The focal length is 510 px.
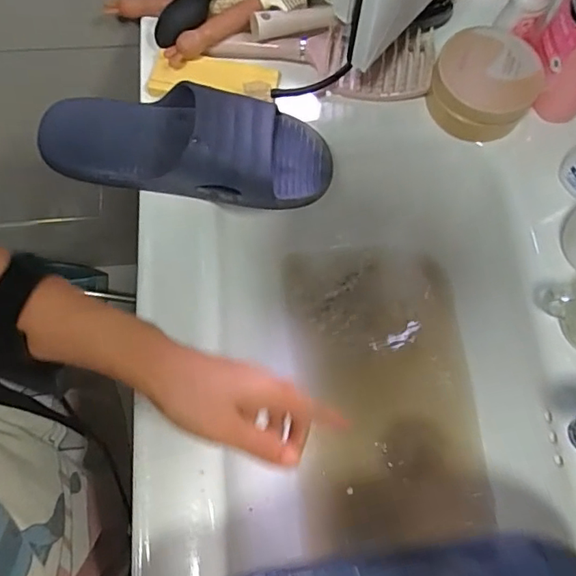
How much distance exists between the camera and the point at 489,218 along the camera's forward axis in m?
0.57

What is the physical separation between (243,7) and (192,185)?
7.77 inches

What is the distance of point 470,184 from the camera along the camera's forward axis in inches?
22.38

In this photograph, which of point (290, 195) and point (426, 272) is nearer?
point (290, 195)

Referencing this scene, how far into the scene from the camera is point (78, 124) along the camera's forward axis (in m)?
0.50

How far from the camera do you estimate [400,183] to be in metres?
0.58

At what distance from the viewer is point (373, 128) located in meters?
0.56

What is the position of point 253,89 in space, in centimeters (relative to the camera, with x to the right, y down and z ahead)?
(-3.6, -20.6, 52.6)

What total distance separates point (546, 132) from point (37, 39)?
0.62 metres

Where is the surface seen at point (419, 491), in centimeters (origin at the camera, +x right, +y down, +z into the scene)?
(13.3, 20.5, 51.6)

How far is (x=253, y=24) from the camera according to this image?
1.694ft

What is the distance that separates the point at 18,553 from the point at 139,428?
0.14 meters

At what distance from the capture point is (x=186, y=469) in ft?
1.45

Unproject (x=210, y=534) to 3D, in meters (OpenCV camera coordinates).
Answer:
(-0.065, 0.207, 0.430)

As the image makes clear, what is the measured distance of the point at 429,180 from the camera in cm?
57.9

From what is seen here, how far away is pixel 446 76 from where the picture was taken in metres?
0.51

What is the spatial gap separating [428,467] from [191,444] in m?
0.25

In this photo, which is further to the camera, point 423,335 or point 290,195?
point 423,335

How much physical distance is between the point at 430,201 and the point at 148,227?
0.32 metres

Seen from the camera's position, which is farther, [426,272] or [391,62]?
[426,272]

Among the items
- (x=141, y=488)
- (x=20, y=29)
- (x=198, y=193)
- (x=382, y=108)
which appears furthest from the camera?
(x=20, y=29)

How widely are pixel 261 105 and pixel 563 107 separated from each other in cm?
31.2

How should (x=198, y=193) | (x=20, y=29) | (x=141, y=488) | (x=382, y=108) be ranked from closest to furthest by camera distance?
(x=141, y=488) < (x=198, y=193) < (x=382, y=108) < (x=20, y=29)
